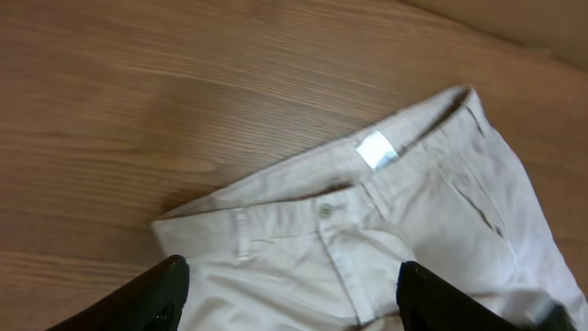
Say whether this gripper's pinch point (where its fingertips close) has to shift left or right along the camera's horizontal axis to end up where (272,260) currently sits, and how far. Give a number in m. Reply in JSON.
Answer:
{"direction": "left", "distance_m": 0.024}

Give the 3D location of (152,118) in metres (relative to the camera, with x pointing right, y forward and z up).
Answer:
(-0.152, 0.318, 0.052)

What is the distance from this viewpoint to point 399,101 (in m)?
0.386

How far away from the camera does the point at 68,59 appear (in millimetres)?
301

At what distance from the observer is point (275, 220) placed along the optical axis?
342mm

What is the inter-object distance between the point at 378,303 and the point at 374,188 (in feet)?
0.449

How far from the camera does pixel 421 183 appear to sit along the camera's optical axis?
0.387 metres

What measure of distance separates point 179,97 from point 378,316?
341 mm

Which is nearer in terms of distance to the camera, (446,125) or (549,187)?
(446,125)

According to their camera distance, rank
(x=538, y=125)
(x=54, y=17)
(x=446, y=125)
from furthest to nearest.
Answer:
1. (x=538, y=125)
2. (x=446, y=125)
3. (x=54, y=17)

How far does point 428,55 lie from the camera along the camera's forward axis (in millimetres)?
396

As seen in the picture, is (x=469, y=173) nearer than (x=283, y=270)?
No

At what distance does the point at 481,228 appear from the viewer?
0.394 m

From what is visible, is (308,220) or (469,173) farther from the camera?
(469,173)

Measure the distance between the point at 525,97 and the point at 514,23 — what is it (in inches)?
4.22

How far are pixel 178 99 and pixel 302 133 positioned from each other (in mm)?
144

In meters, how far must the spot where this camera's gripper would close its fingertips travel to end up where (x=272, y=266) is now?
0.250

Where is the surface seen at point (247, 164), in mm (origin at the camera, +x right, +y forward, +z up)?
(-54, 341, 3)

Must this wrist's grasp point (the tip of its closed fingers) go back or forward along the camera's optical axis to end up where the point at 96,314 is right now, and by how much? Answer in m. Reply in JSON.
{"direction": "back", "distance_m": 0.037}

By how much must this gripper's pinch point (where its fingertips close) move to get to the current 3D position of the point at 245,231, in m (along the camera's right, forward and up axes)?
(-0.054, 0.239, -0.039)

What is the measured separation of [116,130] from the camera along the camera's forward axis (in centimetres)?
31.0

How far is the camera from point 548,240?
16.89 inches

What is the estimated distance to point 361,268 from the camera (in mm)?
345

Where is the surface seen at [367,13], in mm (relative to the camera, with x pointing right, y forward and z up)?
(92, 377, 194)

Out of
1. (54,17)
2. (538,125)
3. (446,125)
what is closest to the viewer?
(54,17)

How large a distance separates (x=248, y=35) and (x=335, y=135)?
0.155 m

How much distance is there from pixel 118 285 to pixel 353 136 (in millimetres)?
309
